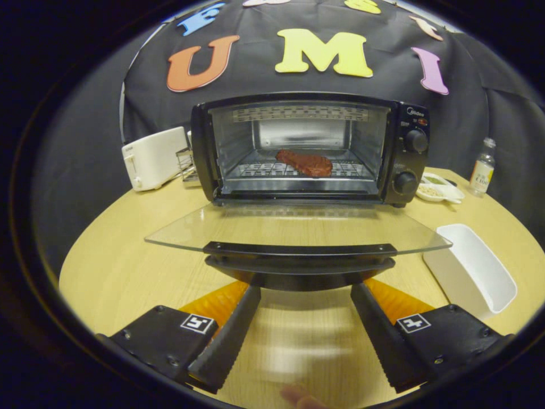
camera-to-pixel (209, 108) distance: 21 cm
camera-to-black toaster oven at pixel (311, 149) distance: 40 cm
camera-to-pixel (246, 162) distance: 34 cm
camera-to-pixel (293, 243) distance: 22 cm
camera-to-pixel (448, 205) distance: 24 cm
camera-to-pixel (332, 320) distance: 12 cm
depth reading for pixel (242, 276): 11 cm
